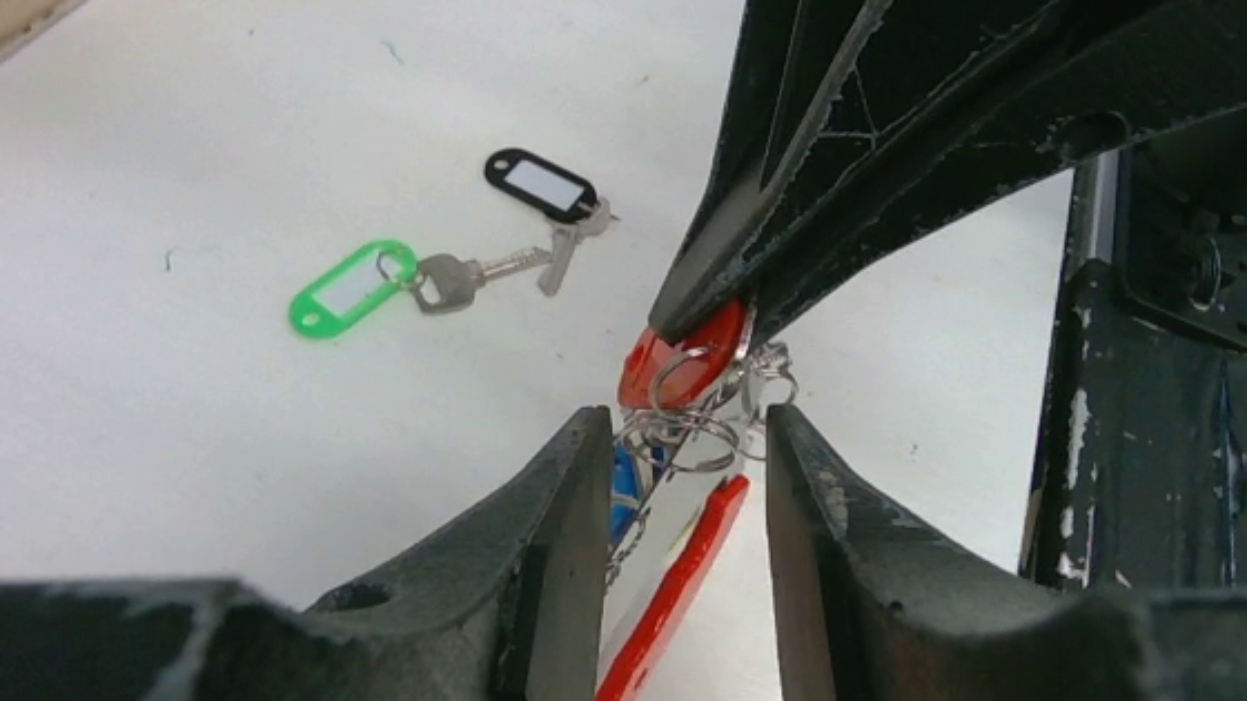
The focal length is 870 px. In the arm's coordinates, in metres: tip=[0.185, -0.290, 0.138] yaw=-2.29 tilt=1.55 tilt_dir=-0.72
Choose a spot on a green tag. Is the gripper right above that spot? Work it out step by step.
Green tag: pixel (381, 268)
Spot straight below the gripper: (683, 429)
Error right in the picture ≈ -0.090 m
Error up in the picture ≈ 0.125 m
Picture right, in the arm's axes = (cos(yaw), sin(yaw)) = (cos(-2.29), sin(-2.29)) = (-0.659, -0.752)
Picture up, in the arm's axes = (-sin(yaw), cos(yaw)) = (0.752, -0.659)
Move = error right * picture right + error up * picture up = -0.090 * (-0.659, -0.752) + 0.125 * (0.752, -0.659) = (0.153, -0.015) m
Target = tip + move = (0.185, -0.290) + (0.153, -0.015) = (0.338, -0.305) m
Distance to move = sqrt(0.153^2 + (-0.015)^2) = 0.154 m
Lined up (within 0.02 m)? 0.154 >= 0.02, so no
